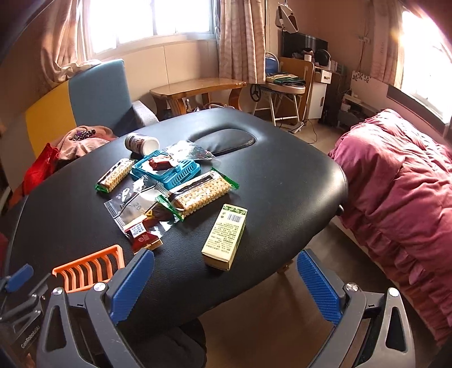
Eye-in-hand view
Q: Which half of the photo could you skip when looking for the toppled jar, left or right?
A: Right.
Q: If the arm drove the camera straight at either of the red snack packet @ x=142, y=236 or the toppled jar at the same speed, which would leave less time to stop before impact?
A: The red snack packet.
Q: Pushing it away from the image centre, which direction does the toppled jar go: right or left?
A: Left.
